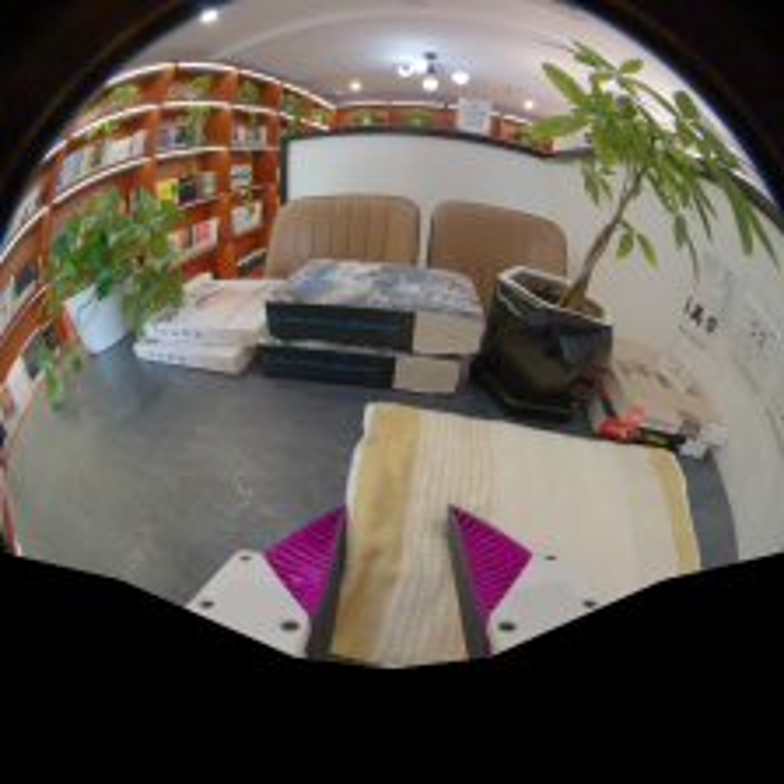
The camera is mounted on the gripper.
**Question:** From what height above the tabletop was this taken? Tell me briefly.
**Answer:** The camera is 20 cm above the tabletop.

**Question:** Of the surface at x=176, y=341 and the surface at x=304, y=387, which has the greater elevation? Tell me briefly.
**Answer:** Of the surface at x=176, y=341 and the surface at x=304, y=387, the surface at x=176, y=341 is higher.

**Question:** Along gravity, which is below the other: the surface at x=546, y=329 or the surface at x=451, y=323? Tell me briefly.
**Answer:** The one that's lower is the surface at x=451, y=323.

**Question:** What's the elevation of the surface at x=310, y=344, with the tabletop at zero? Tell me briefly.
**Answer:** The surface at x=310, y=344 is 4 cm above the tabletop.

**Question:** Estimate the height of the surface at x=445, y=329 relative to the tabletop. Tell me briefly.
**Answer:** Relative to the tabletop, the height of the surface at x=445, y=329 is 7 cm.

